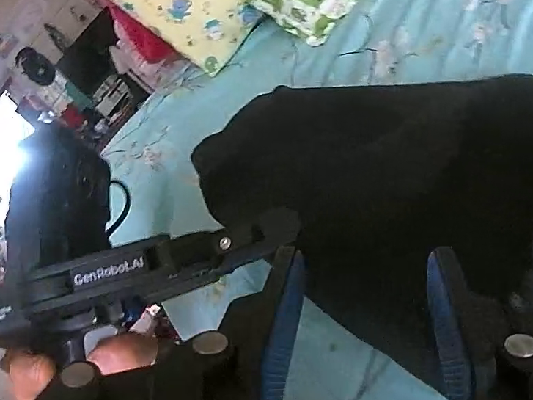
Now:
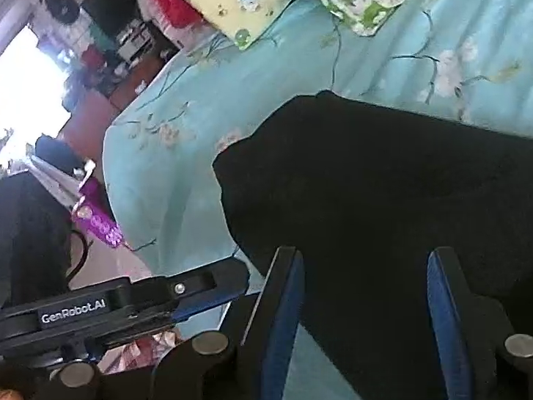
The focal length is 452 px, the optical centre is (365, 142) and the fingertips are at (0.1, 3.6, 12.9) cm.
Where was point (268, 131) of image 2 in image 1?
[237, 122]
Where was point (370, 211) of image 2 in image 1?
[320, 162]
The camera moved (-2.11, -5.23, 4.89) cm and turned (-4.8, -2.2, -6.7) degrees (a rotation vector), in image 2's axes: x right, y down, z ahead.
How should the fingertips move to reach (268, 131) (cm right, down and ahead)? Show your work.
In image 1: (237, 122)
Lens distortion: small
Without the rotation = (237, 122) rotated by (4.8, 2.2, 6.7) degrees = (260, 70)
Shift in y = 70 - 131 = -61 px
Pixels from centre = 70 - 142 = -72 px
Depth = (focal length × move down - pixels from centre × move ahead) / shift = (452 × (-5.23) - (-72) × 4.89) / (-61) = (-2363.96 - (-352.08)) / (-61) = -2011.88 / (-61) = 33.0 cm
Right of the camera ≈ -7.2 cm
Down from the camera ≈ -0.9 cm
Offset = (right, down, depth) - fingertips = (-7.2, -0.9, 33.0) - (0.1, 3.6, 12.9) = (-7.3, -4.5, 20.1) cm
If I closed now, would that point be between the fingertips? no
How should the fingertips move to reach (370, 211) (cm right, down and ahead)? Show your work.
In image 1: (320, 162)
Lens distortion: small
Without the rotation = (320, 162) rotated by (4.8, 2.2, 6.7) degrees = (338, 120)
Shift in y = 120 - 211 = -91 px
Pixels from centre = 120 - 142 = -22 px
Depth = (focal length × move down - pixels from centre × move ahead) / shift = (452 × (-5.23) - (-22) × 4.89) / (-91) = (-2363.96 - (-107.58)) / (-91) = -2256.38 / (-91) = 24.8 cm
Right of the camera = (x - centre x) × depth / focal length = (370 - 365) × 24.8 / 452 = 0.3 cm
Down from the camera = (y - centre y) × depth / focal length = (211 - 142) × 24.8 / 452 = 3.8 cm
Offset = (right, down, depth) - fingertips = (0.3, 3.8, 24.8) - (0.1, 3.6, 12.9) = (0.2, 0.2, 11.9) cm
If I closed now, would that point be between the fingertips? no
